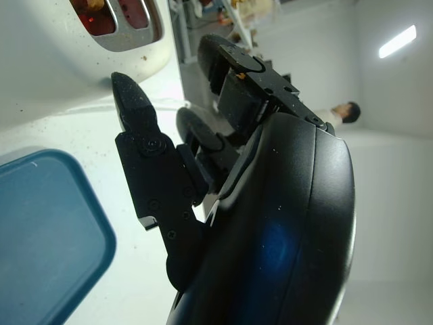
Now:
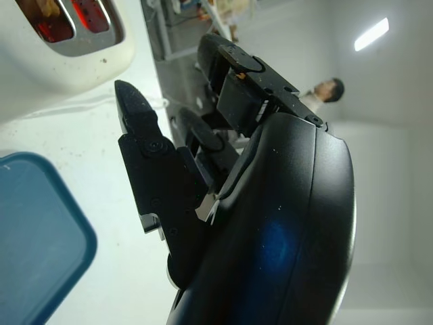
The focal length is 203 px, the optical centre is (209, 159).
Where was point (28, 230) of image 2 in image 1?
[50, 229]
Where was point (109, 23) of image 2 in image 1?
[149, 19]
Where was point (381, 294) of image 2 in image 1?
[396, 314]
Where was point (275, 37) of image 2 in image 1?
[295, 42]
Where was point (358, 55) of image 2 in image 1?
[383, 63]
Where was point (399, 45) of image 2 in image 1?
[426, 54]
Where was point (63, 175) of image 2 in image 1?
[88, 174]
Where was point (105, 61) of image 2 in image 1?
[145, 58]
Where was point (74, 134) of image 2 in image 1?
[99, 133]
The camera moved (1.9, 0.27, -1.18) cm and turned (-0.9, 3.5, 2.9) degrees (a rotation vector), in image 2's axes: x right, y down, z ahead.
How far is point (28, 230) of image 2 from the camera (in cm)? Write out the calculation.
Match in image 1: (50, 229)
Lens distortion: small
Corrected for the turn = (50, 229) rotated by (0.9, -3.5, -2.9) degrees = (34, 238)
Disparity in y = 238 − 230 = 8 px, too small to triangulate
Depth by eye ≈ 21.4 cm
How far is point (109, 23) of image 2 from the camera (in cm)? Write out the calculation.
Match in image 1: (149, 19)
Lens distortion: small
Corrected for the turn = (149, 19) rotated by (0.9, -3.5, -2.9) degrees = (127, 15)
Disparity in x = 127 − 109 = 18 px
Pixels from centre = 127 − 209 = -82 px
Depth = (focal length × move right − pixels from centre × move ahead) ÷ disparity = (203 × 1.9 − (-82) × (-1.18)) ÷ 18 = (385.7 − 96.76) ÷ 18 = 288.94 ÷ 18 = 16.1 cm
